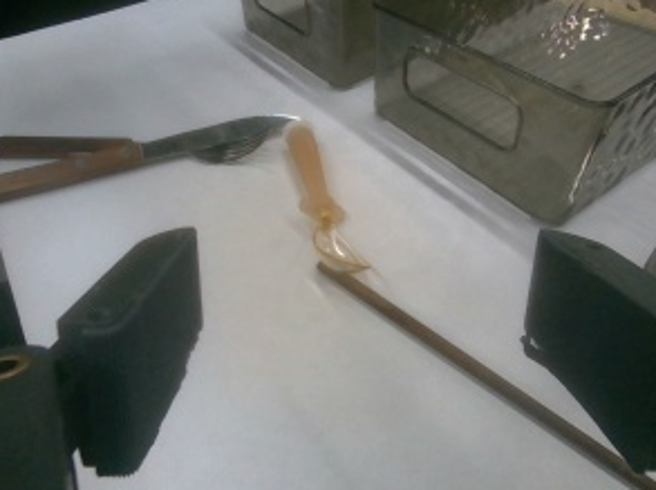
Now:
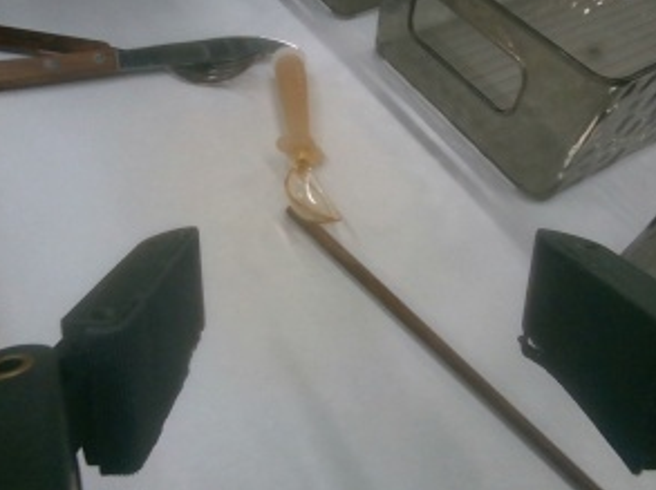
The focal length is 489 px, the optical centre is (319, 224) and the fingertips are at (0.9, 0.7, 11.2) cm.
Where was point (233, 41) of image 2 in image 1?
[245, 121]
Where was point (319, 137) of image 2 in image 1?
[337, 196]
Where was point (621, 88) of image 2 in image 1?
[611, 109]
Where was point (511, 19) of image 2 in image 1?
[500, 65]
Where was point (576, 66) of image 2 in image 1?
[567, 96]
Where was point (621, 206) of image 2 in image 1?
[636, 222]
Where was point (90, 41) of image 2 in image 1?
[115, 139]
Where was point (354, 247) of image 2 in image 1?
[387, 291]
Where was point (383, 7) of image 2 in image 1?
[378, 75]
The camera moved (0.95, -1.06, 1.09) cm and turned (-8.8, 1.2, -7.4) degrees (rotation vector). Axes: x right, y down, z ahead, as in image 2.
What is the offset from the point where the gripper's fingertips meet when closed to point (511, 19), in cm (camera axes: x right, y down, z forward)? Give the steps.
In image 1: (500, 65)
Lens distortion: small
Corrected for the turn = (500, 65) rotated by (8.8, -1.2, 7.4) degrees = (524, 5)
Parallax in y = 5 - 19 = -14 px
Pixels from centre = 5 - 224 = -219 px
Depth = (focal length × move down - pixels from centre × move ahead) / parallax = (489 × (-1.06) - (-219) × 1.09) / (-14) = (-518.34 - (-238.71)) / (-14) = -279.63 / (-14) = 20.0 cm
Right of the camera = (x - centre x) × depth / focal length = (511 - 319) × 20.0 / 489 = 7.9 cm
Down from the camera = (y - centre y) × depth / focal length = (19 - 224) × 20.0 / 489 = -8.4 cm
From the fingertips = (right, down, depth) - fingertips = (7.9, -8.4, 20.0) - (0.9, 0.7, 11.2) = (7.0, -9.1, 8.8) cm
Between the fingers? no
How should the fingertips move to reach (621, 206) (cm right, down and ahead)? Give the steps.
In image 1: (636, 222)
Lens distortion: small
Corrected for the turn = (636, 222) rotated by (8.8, -1.2, 7.4) degrees = (626, 187)
Parallax in y = 187 - 206 = -19 px
Pixels from centre = 187 - 224 = -37 px
Depth = (focal length × move down - pixels from centre × move ahead) / parallax = (489 × (-1.06) - (-37) × 1.09) / (-19) = (-518.34 - (-40.33)) / (-19) = -478.01 / (-19) = 25.2 cm
Right of the camera = (x - centre x) × depth / focal length = (621 - 319) × 25.2 / 489 = 15.6 cm
Down from the camera = (y - centre y) × depth / focal length = (206 - 224) × 25.2 / 489 = -0.9 cm
From the fingertips = (right, down, depth) - fingertips = (15.6, -0.9, 25.2) - (0.9, 0.7, 11.2) = (14.7, -1.6, 14.0) cm
Between the fingers? no
